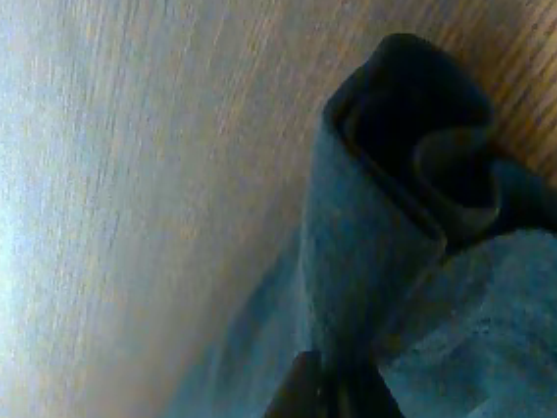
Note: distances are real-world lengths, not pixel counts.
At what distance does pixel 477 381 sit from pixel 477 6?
0.238 ft

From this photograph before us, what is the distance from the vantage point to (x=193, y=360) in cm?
23.4

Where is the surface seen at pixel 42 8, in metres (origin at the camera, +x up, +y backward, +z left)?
(0.071, -0.228, 0.084)

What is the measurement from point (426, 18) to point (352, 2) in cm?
1.8

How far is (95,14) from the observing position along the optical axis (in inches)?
7.92

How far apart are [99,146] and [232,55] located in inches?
3.64

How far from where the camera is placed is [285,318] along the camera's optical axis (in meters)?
0.179

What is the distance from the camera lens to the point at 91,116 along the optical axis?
0.228 metres

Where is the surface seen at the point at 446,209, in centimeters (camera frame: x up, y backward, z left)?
(0.0, -11.3, -3.0)

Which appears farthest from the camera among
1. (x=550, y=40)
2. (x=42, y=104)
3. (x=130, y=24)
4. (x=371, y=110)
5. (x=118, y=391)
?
(x=118, y=391)

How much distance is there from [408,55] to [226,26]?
2.28 inches

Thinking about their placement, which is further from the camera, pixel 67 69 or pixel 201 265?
pixel 67 69

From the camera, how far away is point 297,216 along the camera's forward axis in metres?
0.160

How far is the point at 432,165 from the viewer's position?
115mm

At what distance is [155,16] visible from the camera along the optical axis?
0.577ft

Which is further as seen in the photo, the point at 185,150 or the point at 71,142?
the point at 71,142

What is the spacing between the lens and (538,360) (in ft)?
0.378

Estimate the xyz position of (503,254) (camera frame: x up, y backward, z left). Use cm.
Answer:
(-0.8, -11.2, -4.0)

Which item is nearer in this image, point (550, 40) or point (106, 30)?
point (550, 40)

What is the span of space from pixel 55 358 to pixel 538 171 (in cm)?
31.7

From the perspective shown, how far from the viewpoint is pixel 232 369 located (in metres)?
0.213

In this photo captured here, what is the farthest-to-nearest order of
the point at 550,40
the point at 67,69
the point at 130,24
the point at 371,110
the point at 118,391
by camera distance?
1. the point at 118,391
2. the point at 67,69
3. the point at 130,24
4. the point at 371,110
5. the point at 550,40

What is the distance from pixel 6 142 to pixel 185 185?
0.486 feet
